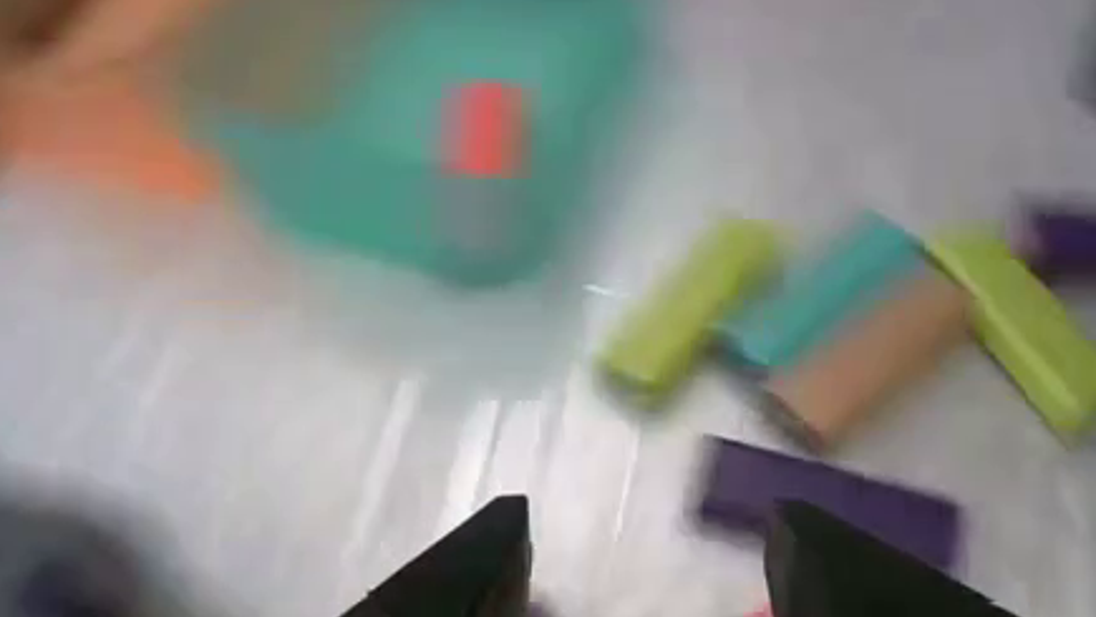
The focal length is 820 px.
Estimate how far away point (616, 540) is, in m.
0.25
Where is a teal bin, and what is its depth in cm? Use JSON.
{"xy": [459, 21], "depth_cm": 35.0}
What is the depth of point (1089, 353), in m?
0.25
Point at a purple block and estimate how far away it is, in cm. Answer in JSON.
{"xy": [757, 477], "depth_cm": 23.9}
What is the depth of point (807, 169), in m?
0.31
